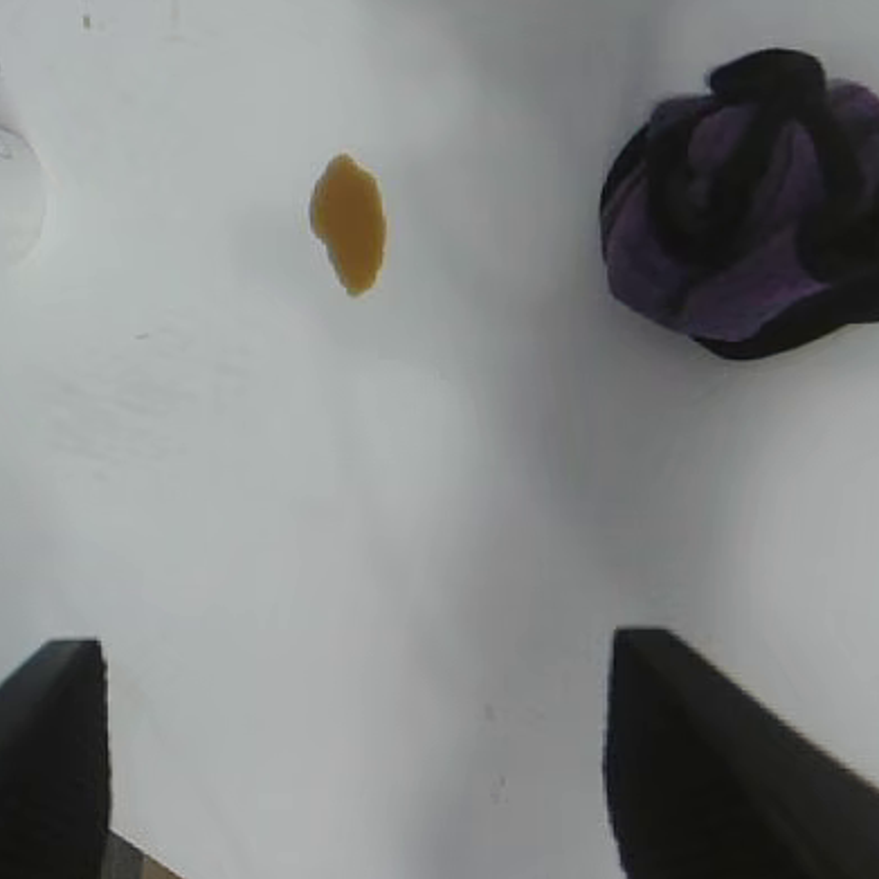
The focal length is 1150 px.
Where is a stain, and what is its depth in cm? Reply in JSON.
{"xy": [345, 207], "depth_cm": 37.9}
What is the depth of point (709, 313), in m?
0.28
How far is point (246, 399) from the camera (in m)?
0.41
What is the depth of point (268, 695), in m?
0.41
